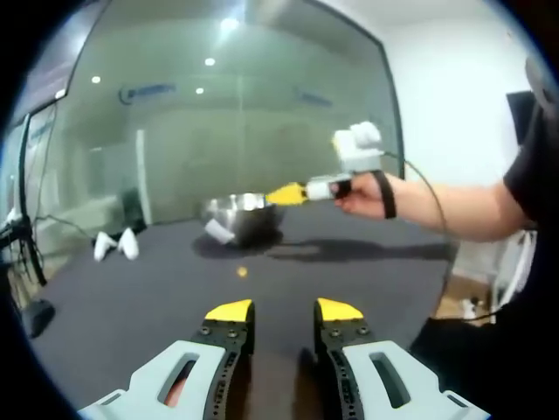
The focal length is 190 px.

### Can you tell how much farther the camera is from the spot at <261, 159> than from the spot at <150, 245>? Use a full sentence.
Relative to the camera, the spot at <261, 159> is deeper than the spot at <150, 245> by 381mm.

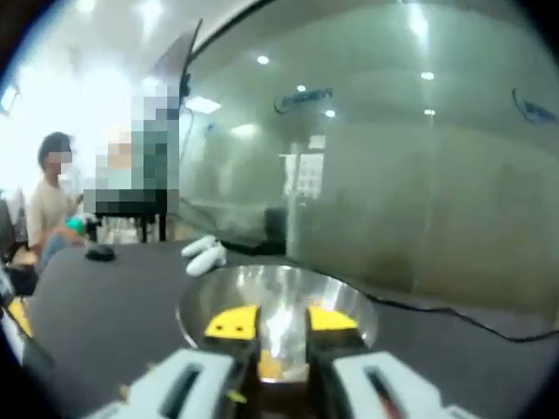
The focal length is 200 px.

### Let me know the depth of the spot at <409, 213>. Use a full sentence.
In this image, the depth of the spot at <409, 213> is roughly 394mm.

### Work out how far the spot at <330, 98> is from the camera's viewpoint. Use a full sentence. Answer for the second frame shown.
From the look of it, the spot at <330, 98> is 528mm from the camera.

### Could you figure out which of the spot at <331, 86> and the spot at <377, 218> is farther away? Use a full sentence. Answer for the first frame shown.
Comparing the spot at <377, 218> and the spot at <331, 86>, the more distant object is the spot at <331, 86>.

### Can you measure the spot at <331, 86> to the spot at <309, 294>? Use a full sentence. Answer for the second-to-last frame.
The spot at <309, 294> lies at a distance from the spot at <331, 86> of about 1053mm.

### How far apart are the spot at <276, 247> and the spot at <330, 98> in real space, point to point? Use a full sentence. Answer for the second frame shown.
Measured point to point, the spot at <276, 247> and the spot at <330, 98> are 532mm apart.

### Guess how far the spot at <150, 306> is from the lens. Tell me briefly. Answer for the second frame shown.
Measured from the camera, the spot at <150, 306> is 249mm away.

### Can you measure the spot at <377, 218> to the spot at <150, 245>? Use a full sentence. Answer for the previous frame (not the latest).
Measured in 3D, the distance from the spot at <377, 218> to the spot at <150, 245> is 522mm.

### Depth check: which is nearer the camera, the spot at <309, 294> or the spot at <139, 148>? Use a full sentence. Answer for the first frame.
Between the spot at <309, 294> and the spot at <139, 148>, the one closer to the camera is the spot at <309, 294>.

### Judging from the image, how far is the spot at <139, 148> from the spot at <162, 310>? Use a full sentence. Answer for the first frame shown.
A straight line from the spot at <139, 148> to the spot at <162, 310> would be 632mm long.

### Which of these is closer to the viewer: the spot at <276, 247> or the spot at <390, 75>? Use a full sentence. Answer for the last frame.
Looking at the spot at <276, 247> and the spot at <390, 75>, the camera sits closer to the spot at <390, 75>.

